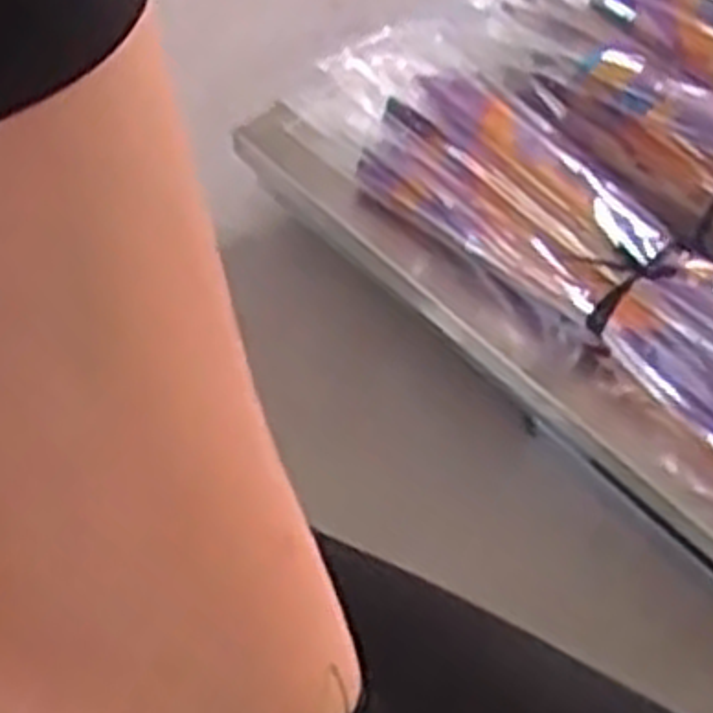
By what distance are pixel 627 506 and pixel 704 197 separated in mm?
263

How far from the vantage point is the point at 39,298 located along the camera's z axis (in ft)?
0.790

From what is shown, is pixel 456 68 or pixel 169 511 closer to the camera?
pixel 169 511

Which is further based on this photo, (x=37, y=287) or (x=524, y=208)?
(x=524, y=208)

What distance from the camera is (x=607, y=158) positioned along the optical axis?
1170 mm

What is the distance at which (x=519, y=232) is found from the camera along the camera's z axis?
1091 mm

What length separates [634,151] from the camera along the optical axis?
114.7 centimetres

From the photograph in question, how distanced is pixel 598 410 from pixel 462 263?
170mm

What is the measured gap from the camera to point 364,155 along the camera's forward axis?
1.159 metres

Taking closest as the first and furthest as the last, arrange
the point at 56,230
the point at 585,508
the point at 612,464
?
the point at 56,230 → the point at 612,464 → the point at 585,508

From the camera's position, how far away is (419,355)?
1232 millimetres

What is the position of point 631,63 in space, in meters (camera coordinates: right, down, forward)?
(0.235, -0.251, 1.149)

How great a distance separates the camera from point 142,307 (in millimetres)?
257

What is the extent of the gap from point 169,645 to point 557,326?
856 mm

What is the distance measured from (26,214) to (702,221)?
0.952 meters

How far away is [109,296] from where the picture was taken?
9.88 inches

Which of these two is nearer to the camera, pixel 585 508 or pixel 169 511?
pixel 169 511

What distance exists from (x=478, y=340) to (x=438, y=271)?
0.256 ft

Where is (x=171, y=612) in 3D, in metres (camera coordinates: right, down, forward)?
(-0.036, 0.050, 0.270)

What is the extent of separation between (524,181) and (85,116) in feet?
2.903

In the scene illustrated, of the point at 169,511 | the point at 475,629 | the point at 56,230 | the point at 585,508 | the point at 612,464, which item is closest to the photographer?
the point at 56,230

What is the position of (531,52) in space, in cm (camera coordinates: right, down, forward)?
(15.5, -26.9, 119.0)

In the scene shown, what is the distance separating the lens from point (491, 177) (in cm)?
110.2
